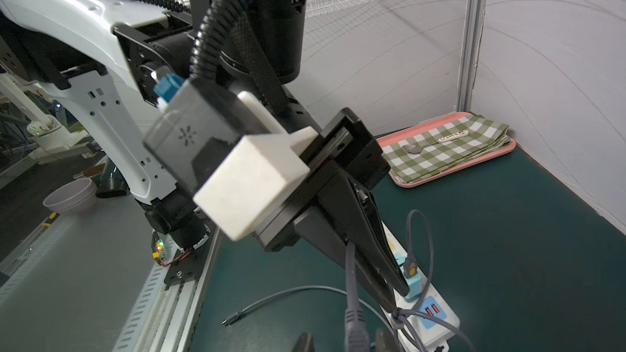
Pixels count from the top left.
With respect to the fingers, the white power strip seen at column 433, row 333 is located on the right.
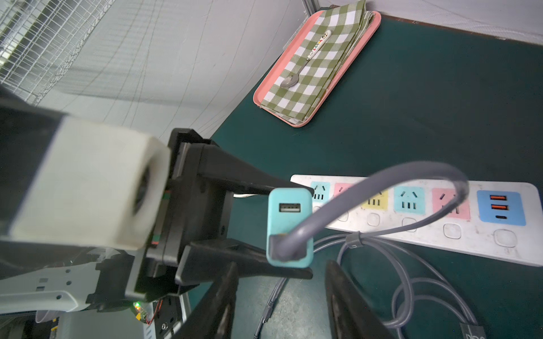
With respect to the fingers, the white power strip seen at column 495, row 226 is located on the right.
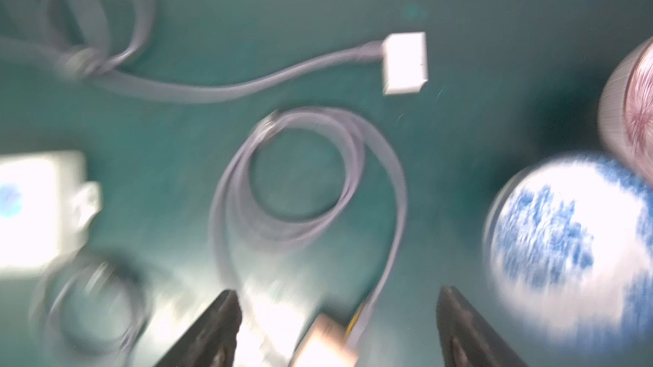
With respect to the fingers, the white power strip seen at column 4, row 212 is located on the left.
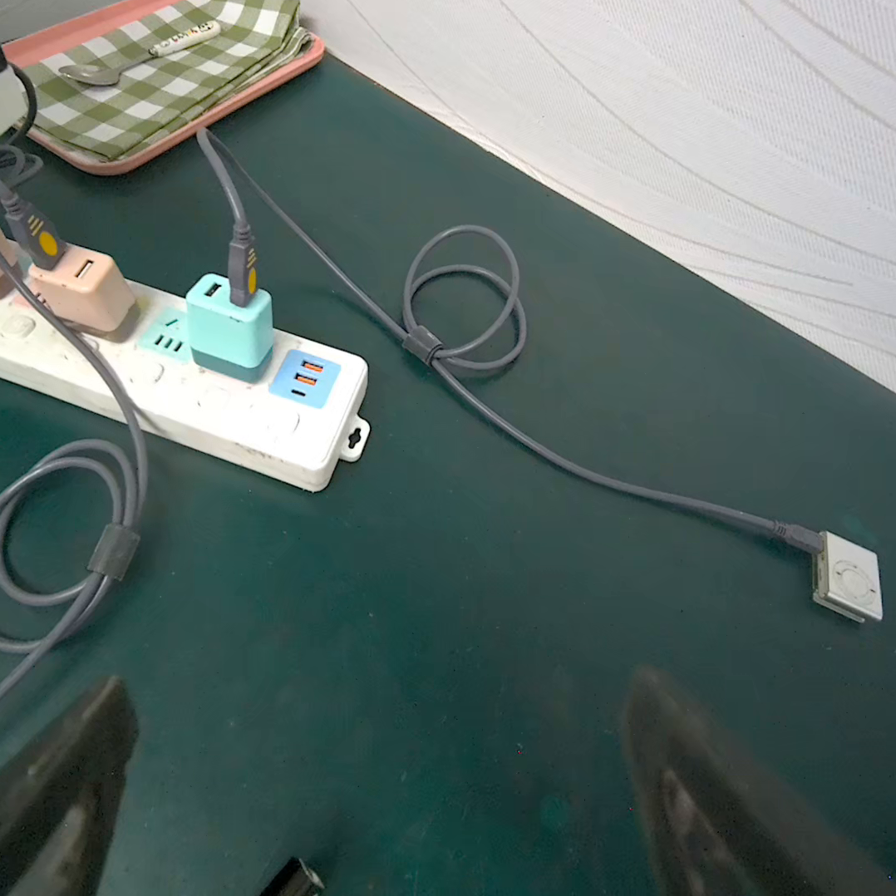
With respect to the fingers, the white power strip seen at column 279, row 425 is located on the left.
